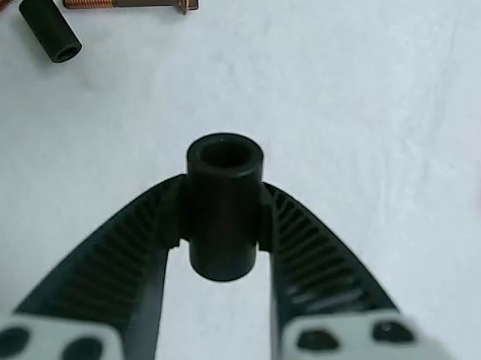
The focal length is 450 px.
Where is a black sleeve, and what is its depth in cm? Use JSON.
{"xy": [226, 178], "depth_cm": 11.9}
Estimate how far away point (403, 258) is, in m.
0.260
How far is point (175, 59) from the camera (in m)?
0.261
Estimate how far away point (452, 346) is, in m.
0.256
